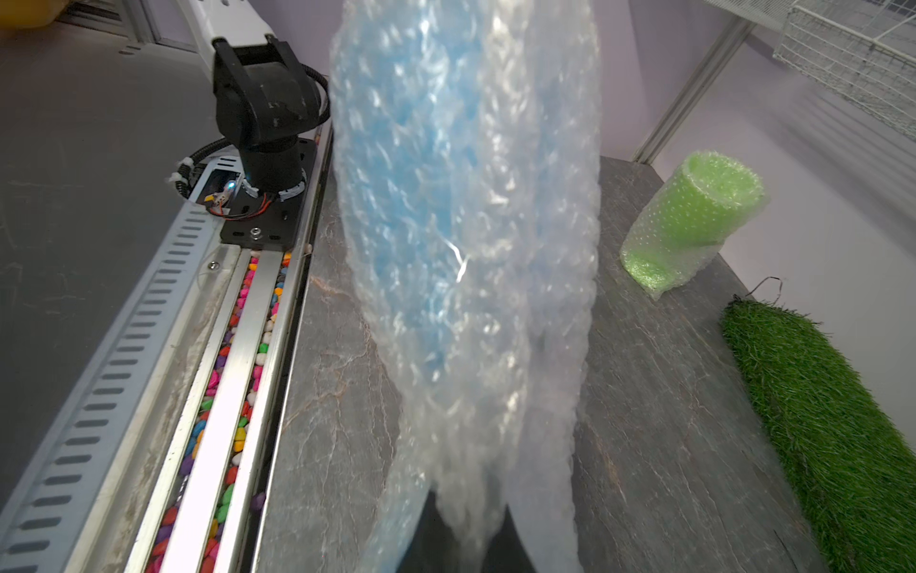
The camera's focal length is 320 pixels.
From the viewpoint of this photo, the bubble wrap at <711, 197> is 14in away.
To fit around the bubble wrap at <711, 197>, the fingers should spread 4in.
